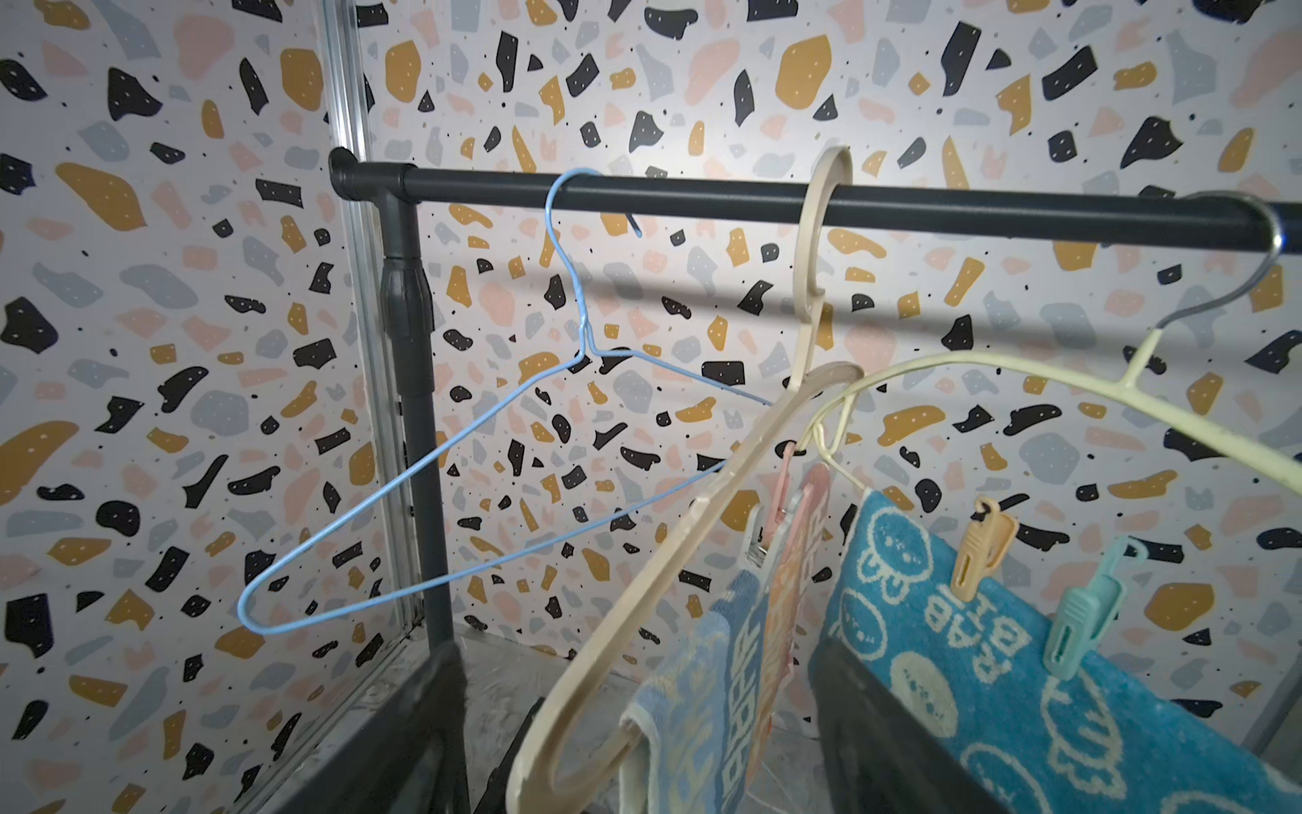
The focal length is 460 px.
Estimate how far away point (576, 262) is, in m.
0.61
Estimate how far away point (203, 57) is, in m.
0.48
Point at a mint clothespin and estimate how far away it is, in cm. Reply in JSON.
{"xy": [1092, 606], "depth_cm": 23.1}
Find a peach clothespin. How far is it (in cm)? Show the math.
Position in the image: (992, 532)
Opposite edges: (966, 602), (1000, 507)
Span in pixels = √((1000 − 966)² + (602 − 507)²) = 101 px
Actual span ≈ 6.3 cm
Distance = focal length × actual span ÷ span in pixels = 460 × 6.3 ÷ 101 = 28.7 cm
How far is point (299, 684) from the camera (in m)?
0.69
